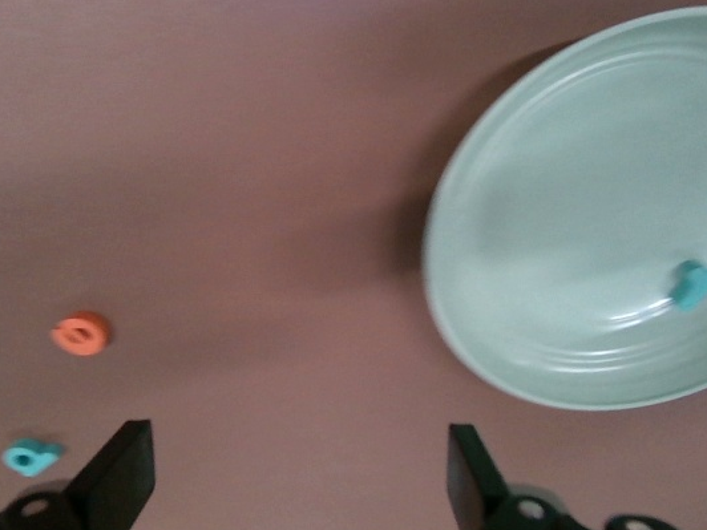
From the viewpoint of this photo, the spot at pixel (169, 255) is 265 mm away.
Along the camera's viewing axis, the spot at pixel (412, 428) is 323 mm out.
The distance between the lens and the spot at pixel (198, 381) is 305 mm.
